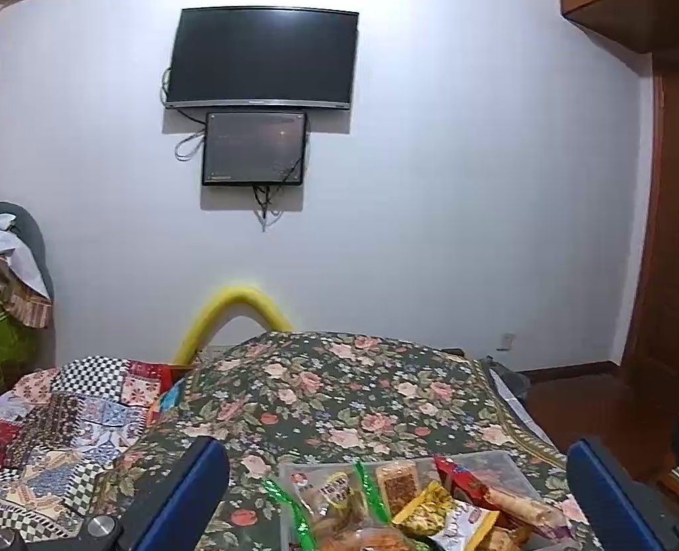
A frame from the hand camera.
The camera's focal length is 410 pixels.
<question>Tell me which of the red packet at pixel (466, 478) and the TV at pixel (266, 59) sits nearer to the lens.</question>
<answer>the red packet</answer>
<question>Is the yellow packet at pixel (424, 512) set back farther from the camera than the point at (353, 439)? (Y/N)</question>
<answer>N</answer>
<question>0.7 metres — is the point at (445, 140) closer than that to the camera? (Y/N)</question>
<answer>N</answer>
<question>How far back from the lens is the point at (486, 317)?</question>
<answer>around 1.87 metres</answer>
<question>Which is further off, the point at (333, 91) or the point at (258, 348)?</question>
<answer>the point at (333, 91)</answer>
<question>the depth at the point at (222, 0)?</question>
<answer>around 1.37 metres</answer>
